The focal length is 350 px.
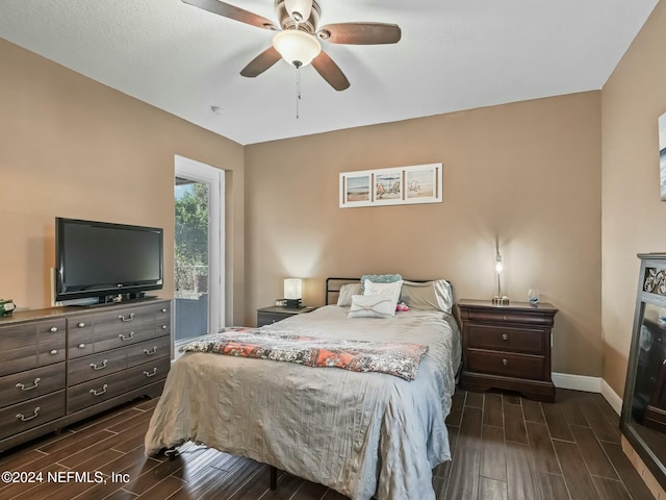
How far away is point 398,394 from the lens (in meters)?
1.66

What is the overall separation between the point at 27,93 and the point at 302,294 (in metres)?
3.25

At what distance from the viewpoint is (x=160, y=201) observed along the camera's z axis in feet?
12.6

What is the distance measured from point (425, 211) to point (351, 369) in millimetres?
2593

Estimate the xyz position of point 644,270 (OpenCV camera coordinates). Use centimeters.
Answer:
(203, 13, 227)

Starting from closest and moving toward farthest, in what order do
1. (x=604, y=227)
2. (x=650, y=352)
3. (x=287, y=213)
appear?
(x=650, y=352), (x=604, y=227), (x=287, y=213)

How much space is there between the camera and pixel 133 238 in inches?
129

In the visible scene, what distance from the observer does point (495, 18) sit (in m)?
2.33

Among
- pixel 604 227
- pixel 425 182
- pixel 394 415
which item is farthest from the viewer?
pixel 425 182

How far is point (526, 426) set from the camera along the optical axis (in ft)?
8.67

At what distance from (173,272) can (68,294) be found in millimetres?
1227

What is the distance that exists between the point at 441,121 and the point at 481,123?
42cm

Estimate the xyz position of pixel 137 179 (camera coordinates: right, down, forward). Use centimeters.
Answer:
(-201, -72, 359)

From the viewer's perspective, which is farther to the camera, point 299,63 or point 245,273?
point 245,273

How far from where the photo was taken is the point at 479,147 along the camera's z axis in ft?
12.3

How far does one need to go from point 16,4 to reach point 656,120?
13.7 ft

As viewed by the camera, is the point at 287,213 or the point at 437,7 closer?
the point at 437,7

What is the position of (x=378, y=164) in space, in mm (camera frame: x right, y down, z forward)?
(552, -1046, 4250)

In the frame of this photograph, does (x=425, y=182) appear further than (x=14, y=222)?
Yes

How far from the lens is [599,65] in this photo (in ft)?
9.48

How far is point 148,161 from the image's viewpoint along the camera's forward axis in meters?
3.69

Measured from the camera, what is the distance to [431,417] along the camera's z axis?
1.84 m

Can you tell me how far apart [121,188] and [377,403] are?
319cm
